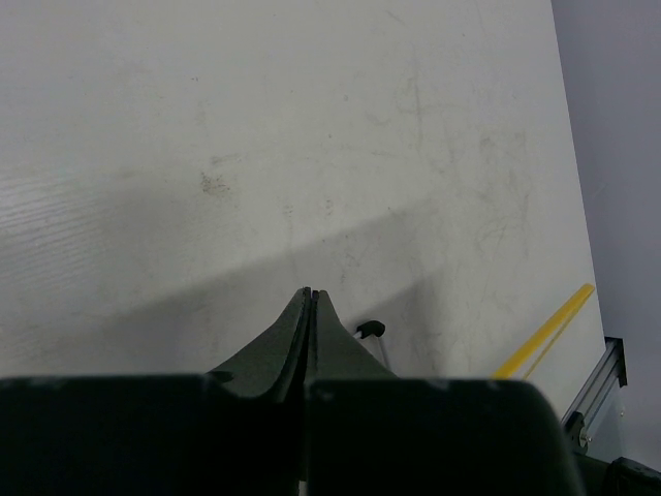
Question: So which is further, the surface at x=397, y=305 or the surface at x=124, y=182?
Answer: The surface at x=397, y=305

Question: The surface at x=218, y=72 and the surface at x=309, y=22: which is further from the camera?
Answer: The surface at x=309, y=22

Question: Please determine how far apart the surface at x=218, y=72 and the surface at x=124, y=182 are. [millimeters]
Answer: 94 millimeters

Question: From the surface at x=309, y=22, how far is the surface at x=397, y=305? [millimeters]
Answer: 240 millimeters

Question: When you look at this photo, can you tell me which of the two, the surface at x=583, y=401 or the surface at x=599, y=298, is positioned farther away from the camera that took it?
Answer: The surface at x=599, y=298

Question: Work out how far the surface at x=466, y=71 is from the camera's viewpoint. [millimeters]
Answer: 445 millimeters

